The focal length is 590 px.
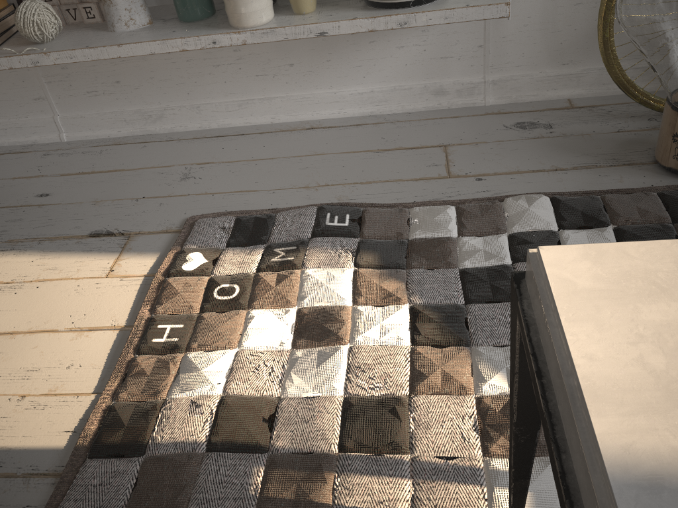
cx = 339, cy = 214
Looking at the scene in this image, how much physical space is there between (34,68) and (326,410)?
4.87ft

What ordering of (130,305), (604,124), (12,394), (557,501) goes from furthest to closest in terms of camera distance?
(604,124) → (130,305) → (12,394) → (557,501)

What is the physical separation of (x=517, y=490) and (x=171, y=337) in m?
0.70

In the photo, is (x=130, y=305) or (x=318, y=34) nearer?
(x=130, y=305)

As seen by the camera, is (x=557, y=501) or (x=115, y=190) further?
(x=115, y=190)

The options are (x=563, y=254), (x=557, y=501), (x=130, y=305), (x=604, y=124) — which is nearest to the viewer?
(x=563, y=254)

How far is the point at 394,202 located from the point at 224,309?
0.49 meters

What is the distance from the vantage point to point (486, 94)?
1.75 meters

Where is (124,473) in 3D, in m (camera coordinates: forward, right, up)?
(0.91, -0.33, -0.40)

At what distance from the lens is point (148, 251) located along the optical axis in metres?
1.39

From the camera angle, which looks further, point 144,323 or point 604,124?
point 604,124

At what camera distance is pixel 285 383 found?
1.02m

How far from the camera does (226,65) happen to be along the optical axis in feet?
5.81

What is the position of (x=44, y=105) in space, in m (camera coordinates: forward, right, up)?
(1.90, -0.95, 0.35)

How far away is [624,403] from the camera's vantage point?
356 mm

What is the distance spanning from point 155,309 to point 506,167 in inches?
35.4

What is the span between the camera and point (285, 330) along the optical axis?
111 cm

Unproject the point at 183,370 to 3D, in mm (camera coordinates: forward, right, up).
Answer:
(1057, -280, -283)

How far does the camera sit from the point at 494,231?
1.27m

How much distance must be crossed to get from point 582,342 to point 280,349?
2.48 feet

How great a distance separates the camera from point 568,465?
1.22ft

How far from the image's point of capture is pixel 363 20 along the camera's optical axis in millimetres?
1355

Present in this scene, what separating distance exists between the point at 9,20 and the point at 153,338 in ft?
3.51
